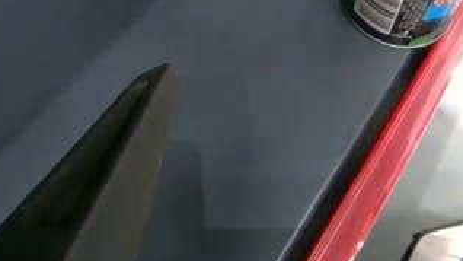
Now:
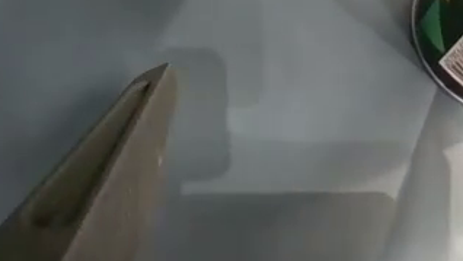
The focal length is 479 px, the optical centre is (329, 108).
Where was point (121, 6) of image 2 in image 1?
out of view
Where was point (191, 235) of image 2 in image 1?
[187, 63]
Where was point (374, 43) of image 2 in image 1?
out of view
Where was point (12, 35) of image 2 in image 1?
out of view
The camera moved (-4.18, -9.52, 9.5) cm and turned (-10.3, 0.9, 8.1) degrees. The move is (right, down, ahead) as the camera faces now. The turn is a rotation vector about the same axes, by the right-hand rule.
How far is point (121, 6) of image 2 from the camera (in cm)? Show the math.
In image 1: out of view, so can't triangulate
Depth by eye ~ 16.5 cm
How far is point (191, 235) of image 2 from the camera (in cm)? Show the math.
In image 1: (187, 63)
Lens distortion: small
Without the rotation = (187, 63) rotated by (10.3, -0.9, -8.1) degrees = (163, -4)
Shift in y = -4 - 235 = -239 px
Pixels from centre = -4 - 108 = -112 px
Depth = (focal length * move down - pixels from centre * move ahead) / shift = (479 * (-9.52) - (-112) * 9.5) / (-239) = (-4560.08 - (-1064)) / (-239) = -3496.08 / (-239) = 14.6 cm
